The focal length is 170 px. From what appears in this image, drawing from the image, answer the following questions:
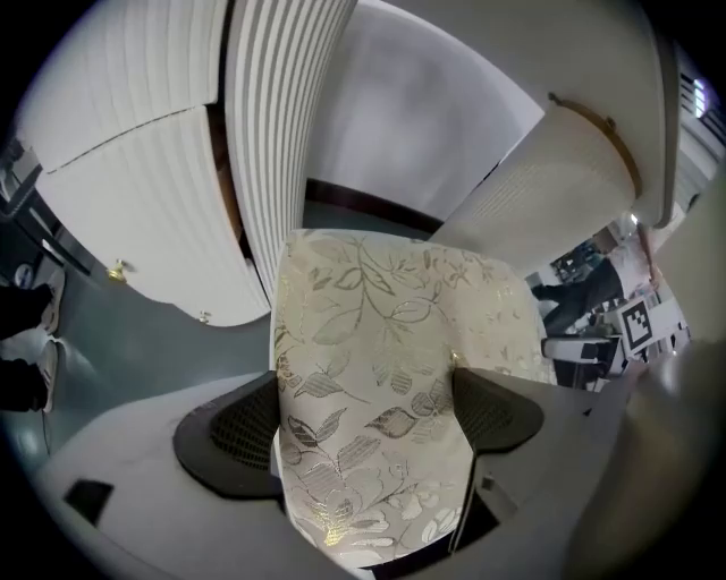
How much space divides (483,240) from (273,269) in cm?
47.2

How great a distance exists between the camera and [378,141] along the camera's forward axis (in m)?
0.490

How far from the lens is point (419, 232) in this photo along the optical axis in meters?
0.859

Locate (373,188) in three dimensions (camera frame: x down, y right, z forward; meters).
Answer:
(-0.427, 0.020, 0.669)

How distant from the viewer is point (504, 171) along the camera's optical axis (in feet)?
0.925

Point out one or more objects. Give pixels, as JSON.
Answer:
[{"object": "cushion", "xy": [374, 386]}]

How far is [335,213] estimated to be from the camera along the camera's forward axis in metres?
0.697

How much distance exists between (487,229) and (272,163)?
0.429 meters

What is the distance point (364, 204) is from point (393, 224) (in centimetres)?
17.3

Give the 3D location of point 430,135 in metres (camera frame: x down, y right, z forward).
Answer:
(-0.545, 0.217, 0.467)

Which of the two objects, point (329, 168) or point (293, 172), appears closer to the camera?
point (293, 172)

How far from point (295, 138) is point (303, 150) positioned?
1.59 inches

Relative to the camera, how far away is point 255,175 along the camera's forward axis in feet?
0.470

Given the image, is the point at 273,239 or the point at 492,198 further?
the point at 492,198

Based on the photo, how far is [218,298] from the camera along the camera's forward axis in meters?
0.238

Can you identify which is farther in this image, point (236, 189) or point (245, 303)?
point (245, 303)

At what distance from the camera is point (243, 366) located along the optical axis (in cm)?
35.8

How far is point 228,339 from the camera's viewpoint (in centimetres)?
36.9
